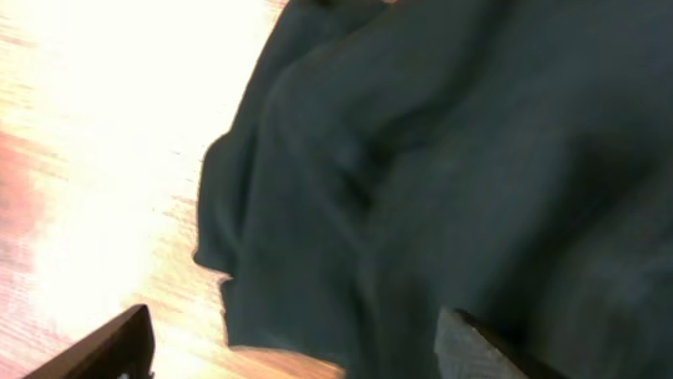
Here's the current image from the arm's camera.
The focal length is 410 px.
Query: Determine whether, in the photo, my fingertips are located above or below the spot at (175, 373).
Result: above
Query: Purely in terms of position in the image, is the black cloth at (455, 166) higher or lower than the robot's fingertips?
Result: higher
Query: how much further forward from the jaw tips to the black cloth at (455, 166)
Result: 4.1 inches
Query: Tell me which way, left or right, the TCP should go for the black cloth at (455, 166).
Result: right
